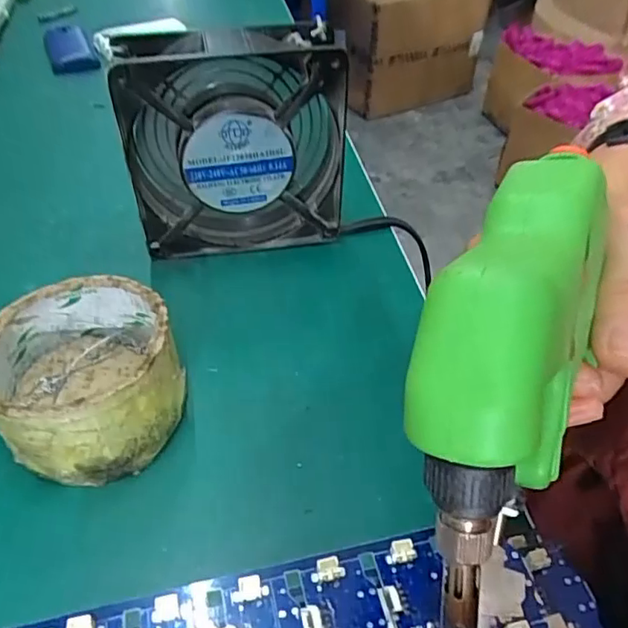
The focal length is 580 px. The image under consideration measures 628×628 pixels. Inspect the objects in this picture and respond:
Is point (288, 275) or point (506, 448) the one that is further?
point (288, 275)

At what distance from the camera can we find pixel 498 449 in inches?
4.59

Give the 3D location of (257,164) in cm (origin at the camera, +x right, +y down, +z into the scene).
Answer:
(-3.2, -8.3, 32.0)

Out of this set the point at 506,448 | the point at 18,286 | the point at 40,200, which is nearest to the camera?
the point at 506,448

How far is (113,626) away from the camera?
0.165 metres

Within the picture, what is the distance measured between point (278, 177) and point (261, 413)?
0.136m

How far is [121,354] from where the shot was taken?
290 millimetres

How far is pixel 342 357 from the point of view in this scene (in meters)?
0.304

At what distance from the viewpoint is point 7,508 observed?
0.778ft

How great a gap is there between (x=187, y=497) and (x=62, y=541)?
0.167 ft

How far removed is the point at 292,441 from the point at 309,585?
9.5cm

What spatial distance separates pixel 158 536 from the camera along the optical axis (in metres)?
0.233

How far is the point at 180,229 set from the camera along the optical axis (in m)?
0.344

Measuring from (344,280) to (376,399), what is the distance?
0.091 m

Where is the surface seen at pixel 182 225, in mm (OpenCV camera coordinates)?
(-78, -53, 341)

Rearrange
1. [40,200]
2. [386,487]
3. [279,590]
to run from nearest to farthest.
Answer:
[279,590] < [386,487] < [40,200]

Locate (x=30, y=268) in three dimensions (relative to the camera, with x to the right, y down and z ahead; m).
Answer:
(-0.168, -0.027, 0.339)

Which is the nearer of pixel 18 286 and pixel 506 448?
pixel 506 448

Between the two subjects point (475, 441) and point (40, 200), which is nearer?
point (475, 441)

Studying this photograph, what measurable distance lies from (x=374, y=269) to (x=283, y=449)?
0.142 metres

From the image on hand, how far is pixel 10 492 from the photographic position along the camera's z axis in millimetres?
242

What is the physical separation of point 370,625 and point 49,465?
146 millimetres

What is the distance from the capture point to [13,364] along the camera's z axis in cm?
26.9
